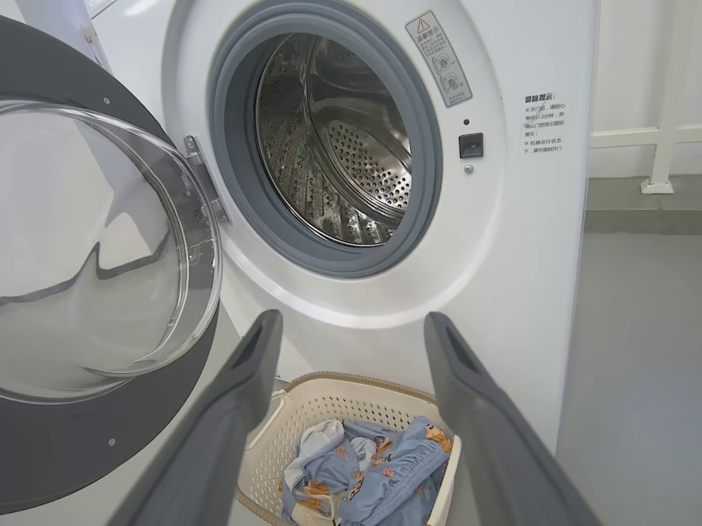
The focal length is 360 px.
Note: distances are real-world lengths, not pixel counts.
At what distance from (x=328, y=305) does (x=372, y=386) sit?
0.136m

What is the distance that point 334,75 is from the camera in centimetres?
63.5

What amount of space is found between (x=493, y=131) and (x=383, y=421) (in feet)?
1.426

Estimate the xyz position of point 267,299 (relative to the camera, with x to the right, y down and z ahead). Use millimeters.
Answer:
(-140, 61, 595)

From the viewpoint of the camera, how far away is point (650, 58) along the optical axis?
82.8 centimetres

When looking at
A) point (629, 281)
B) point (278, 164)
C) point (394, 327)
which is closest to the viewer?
point (394, 327)

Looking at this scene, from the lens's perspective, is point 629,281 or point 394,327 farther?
point 629,281

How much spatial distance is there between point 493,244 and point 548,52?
166 mm

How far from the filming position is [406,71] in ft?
1.057

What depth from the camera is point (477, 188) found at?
1.152 feet

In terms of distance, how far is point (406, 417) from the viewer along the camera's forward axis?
519 mm

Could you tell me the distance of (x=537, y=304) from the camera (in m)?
0.367

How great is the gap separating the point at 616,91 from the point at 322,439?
1.048 meters

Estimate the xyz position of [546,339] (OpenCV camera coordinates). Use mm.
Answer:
(205, 81, 383)

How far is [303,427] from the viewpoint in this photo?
574 millimetres

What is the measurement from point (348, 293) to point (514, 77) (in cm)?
33.7

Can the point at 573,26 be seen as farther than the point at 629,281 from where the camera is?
No

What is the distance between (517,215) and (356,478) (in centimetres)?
39.4

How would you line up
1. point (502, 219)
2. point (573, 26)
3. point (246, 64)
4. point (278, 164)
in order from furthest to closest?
point (278, 164), point (246, 64), point (502, 219), point (573, 26)

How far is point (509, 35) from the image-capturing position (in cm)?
26.3

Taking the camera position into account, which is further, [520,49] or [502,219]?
[502,219]

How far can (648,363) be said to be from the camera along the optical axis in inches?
23.83

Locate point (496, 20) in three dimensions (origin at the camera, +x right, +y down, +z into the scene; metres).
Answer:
(0.106, -0.177, 0.261)
